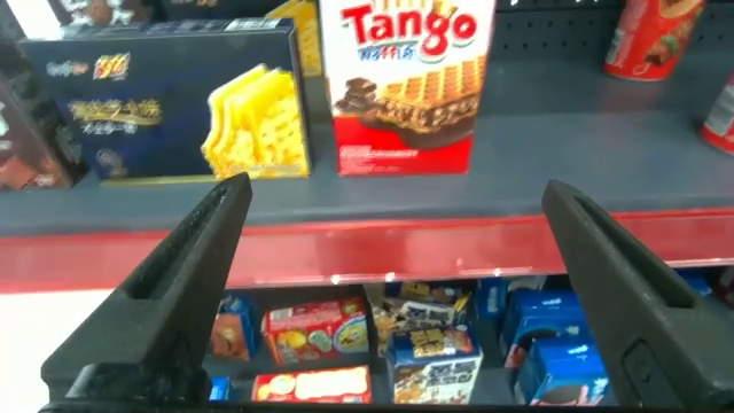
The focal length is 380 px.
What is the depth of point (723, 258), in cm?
26.6
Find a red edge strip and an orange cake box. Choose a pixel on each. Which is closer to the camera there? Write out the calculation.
Red edge strip: pixel (356, 251), depth: about 26.0 cm
Orange cake box: pixel (314, 330), depth: about 58.3 cm
Depths: 26.0 < 58.3
Closer: red edge strip
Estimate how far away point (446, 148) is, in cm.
26.7
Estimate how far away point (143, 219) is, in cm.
26.2
